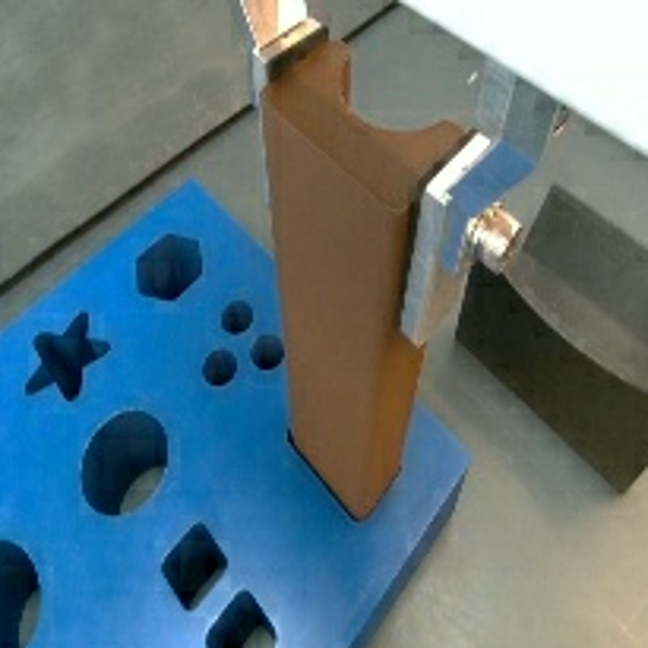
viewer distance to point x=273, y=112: 13 centimetres
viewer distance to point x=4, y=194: 36 centimetres
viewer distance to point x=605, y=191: 39 centimetres
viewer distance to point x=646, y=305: 31 centimetres
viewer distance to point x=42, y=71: 37 centimetres
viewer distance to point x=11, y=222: 36 centimetres
